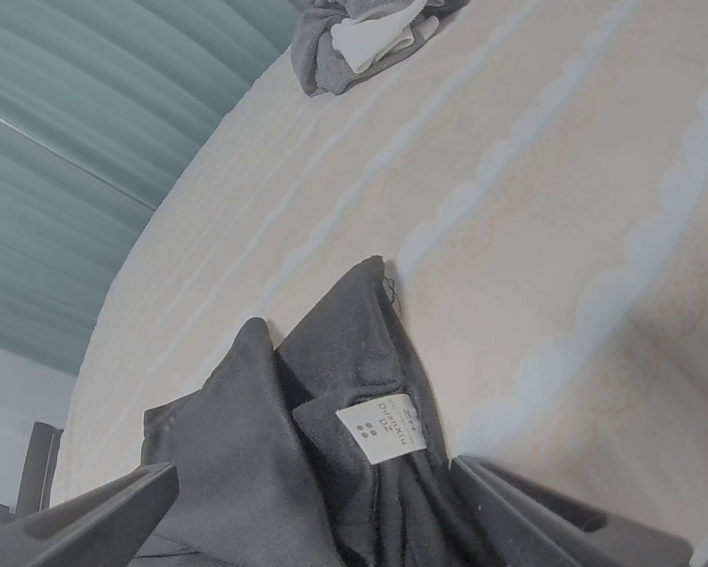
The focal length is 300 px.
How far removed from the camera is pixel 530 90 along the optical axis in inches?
5.66

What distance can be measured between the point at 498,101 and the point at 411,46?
0.504 ft

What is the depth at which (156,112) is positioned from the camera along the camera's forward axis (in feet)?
3.63

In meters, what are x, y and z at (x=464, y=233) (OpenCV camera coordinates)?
(0.048, -0.022, 0.131)

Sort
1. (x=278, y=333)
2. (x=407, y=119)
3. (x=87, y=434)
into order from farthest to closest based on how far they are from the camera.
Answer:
(x=87, y=434)
(x=407, y=119)
(x=278, y=333)

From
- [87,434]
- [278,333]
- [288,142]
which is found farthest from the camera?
[87,434]

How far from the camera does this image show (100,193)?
3.852ft

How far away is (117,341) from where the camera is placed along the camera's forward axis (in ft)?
1.65

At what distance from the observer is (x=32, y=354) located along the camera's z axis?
139.6 centimetres

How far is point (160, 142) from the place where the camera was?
1.19 meters

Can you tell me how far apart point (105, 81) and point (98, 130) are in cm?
23.0

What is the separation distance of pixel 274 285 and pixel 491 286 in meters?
0.14

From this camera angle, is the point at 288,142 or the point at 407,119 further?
the point at 288,142

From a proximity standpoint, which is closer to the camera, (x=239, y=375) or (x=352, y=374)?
(x=352, y=374)

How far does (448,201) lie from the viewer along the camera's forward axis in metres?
0.14

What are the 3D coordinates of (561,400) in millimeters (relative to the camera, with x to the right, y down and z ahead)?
(63, 32, 78)

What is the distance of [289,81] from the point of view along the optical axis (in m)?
0.53

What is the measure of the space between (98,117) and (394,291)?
5.347ft

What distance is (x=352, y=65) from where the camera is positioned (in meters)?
0.27

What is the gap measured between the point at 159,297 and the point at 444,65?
0.45m

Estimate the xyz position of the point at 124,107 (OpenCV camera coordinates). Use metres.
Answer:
(-0.988, -0.831, 1.025)

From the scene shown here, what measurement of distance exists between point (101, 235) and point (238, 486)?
1.78m

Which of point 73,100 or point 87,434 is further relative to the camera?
point 73,100
